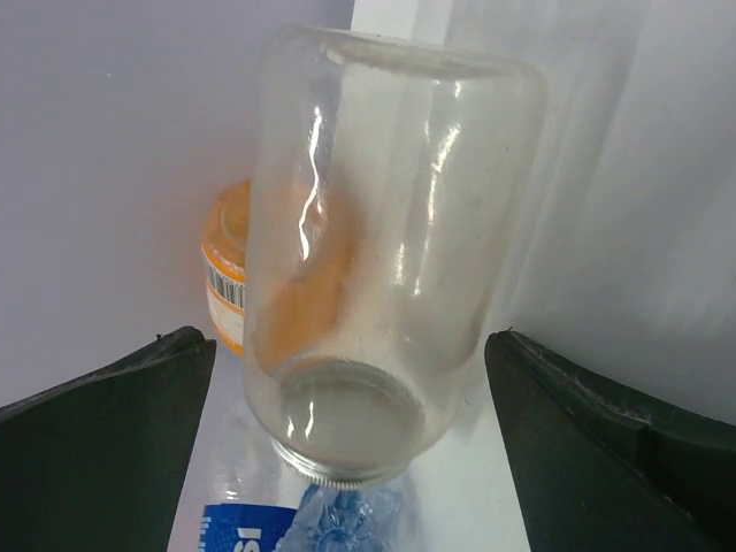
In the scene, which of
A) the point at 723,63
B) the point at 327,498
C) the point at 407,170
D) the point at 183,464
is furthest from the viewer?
the point at 327,498

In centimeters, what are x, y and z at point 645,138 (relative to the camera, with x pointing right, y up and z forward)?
(6.1, 3.0, 10.9)

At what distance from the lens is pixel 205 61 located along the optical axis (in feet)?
0.71

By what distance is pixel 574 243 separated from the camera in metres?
0.13

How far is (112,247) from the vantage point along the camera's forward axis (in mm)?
243

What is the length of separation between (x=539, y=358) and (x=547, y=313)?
0.03m

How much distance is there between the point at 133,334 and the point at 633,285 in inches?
9.90

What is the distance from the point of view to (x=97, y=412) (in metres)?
0.08

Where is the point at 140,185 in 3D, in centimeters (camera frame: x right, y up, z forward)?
(-10.8, 4.3, 23.4)

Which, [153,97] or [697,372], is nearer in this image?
[697,372]

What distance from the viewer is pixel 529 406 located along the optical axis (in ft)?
0.38

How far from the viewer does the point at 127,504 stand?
0.306ft

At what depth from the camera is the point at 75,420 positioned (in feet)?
0.26

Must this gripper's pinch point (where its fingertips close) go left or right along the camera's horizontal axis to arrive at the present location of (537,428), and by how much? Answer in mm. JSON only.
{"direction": "right", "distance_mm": 43}

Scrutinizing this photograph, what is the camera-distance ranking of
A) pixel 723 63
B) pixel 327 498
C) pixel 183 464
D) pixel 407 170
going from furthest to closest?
pixel 327 498, pixel 407 170, pixel 183 464, pixel 723 63

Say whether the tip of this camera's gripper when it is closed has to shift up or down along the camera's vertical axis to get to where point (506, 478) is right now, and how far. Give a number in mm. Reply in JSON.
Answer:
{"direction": "down", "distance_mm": 46}

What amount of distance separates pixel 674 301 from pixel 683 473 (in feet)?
0.18

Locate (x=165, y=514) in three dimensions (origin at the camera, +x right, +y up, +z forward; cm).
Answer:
(-4.6, -5.4, 11.2)

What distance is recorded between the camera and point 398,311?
6.46 inches

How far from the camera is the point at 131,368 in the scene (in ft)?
0.34

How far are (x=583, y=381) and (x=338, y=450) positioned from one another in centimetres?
7.9

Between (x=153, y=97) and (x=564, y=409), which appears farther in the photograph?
(x=153, y=97)

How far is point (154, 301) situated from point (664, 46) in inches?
9.91

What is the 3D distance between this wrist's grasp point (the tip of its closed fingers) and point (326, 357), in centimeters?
2.0

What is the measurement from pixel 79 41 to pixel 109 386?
0.17m

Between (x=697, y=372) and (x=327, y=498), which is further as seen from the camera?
(x=327, y=498)

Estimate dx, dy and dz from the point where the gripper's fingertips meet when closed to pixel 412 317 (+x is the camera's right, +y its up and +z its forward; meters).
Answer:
(0.020, 0.004, 0.014)
